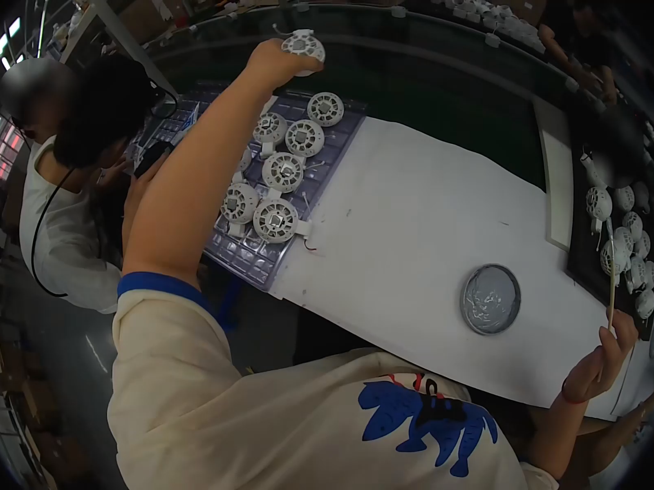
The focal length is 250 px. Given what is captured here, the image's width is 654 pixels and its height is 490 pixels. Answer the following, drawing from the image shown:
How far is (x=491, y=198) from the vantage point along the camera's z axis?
0.34 metres

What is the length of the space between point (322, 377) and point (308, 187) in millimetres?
284

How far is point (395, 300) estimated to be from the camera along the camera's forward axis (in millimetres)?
331

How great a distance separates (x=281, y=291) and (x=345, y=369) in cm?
15.5

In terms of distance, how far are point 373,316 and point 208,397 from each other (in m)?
0.25

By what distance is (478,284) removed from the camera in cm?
30.2

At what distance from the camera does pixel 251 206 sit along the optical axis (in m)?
0.36

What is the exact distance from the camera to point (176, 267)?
0.21 metres

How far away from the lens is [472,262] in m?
0.31

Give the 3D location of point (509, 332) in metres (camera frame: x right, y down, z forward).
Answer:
(0.260, 0.124, 0.271)

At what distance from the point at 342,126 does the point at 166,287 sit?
38.6 cm

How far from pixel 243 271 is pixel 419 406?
0.31 meters

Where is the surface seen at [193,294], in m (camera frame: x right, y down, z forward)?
(-0.118, 0.044, 0.198)

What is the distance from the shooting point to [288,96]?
18.15 inches

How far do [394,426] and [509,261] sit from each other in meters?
0.28

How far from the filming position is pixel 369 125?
1.350 feet

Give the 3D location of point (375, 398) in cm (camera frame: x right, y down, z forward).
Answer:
(4.5, 14.0, 19.5)

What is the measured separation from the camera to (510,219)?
32.5 cm
